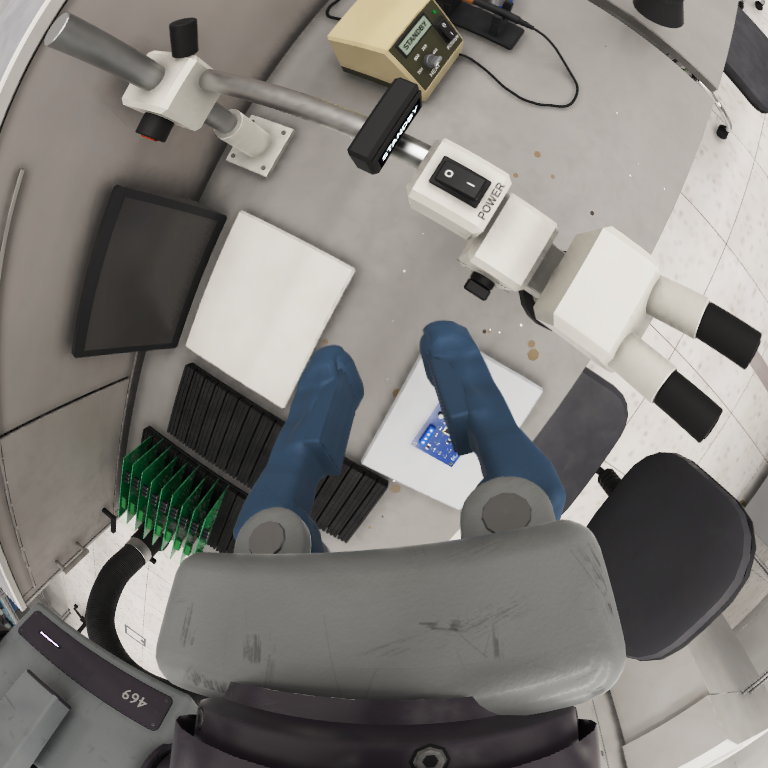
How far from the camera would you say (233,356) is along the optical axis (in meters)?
0.571

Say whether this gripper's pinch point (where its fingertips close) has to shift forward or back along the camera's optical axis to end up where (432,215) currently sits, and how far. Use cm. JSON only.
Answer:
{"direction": "forward", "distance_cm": 15.9}

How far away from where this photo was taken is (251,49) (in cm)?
36.6

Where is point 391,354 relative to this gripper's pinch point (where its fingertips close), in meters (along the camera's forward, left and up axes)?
(0.433, -0.009, 0.038)

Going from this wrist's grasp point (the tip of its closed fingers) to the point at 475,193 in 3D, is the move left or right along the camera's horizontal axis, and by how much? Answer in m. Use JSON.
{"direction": "right", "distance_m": 0.065}

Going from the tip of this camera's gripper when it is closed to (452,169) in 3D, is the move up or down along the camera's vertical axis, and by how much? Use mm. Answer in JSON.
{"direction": "up", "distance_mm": 153}

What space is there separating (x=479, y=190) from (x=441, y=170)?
3.3 cm

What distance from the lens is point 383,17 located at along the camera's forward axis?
0.306 metres

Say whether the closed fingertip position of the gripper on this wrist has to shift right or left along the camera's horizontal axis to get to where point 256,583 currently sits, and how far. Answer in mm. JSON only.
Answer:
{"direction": "left", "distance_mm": 22}

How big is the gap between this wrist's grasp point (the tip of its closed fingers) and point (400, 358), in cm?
43.5

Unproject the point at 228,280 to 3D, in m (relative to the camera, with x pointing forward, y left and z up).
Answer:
(0.535, 0.253, 0.168)

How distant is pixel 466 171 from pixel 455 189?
0.67 inches

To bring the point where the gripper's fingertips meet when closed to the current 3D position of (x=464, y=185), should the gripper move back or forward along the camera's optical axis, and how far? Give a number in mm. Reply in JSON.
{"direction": "forward", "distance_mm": 113}

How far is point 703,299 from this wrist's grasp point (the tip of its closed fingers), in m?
0.255

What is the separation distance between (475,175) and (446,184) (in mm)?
23

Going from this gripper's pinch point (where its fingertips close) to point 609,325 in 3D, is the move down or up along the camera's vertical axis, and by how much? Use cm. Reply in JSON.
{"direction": "up", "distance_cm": 3.6}

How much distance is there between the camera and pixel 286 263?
517mm

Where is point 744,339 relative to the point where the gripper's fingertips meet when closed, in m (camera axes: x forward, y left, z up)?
(0.042, -0.256, 0.024)

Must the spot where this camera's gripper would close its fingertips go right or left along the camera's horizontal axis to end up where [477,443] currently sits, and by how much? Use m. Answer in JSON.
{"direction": "right", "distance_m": 0.020}

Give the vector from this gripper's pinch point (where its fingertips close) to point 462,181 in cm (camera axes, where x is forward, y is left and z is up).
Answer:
(11.3, -5.6, 14.3)
